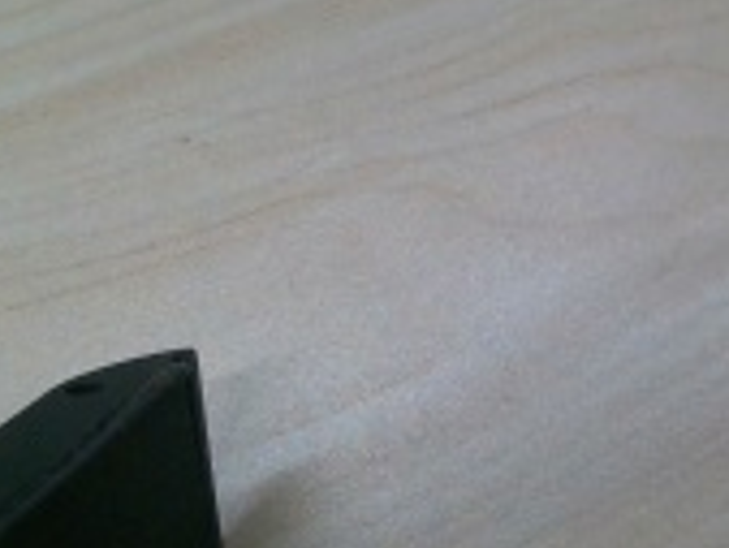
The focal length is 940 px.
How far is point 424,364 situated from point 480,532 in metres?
0.021

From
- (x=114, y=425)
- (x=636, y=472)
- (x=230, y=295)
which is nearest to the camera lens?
(x=114, y=425)

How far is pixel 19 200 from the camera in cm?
13.3

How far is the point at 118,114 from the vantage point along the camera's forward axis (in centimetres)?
13.8

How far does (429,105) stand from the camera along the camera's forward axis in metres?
0.128

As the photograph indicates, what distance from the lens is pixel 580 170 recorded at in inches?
4.67

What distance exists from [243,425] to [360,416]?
0.013m

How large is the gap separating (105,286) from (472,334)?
0.149 feet

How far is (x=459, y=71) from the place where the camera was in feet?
0.428

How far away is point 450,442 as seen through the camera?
0.343ft

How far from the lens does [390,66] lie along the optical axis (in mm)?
133

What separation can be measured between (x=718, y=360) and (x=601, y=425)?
1.6cm

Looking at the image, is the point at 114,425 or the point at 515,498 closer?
the point at 114,425

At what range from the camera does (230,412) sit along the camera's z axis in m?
0.112

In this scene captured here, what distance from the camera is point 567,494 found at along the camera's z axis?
0.098 meters

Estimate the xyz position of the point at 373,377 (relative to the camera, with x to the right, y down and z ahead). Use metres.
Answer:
(0.001, 0.012, 0.110)

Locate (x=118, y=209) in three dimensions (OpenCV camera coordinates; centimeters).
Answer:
(-3.0, -0.8, 13.0)

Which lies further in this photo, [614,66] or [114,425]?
[614,66]

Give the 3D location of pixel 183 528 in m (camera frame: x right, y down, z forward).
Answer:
(-0.015, 0.022, 0.085)

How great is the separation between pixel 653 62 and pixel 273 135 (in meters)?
0.052

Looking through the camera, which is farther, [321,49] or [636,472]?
[321,49]

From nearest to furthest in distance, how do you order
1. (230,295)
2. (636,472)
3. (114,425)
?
(114,425) < (636,472) < (230,295)
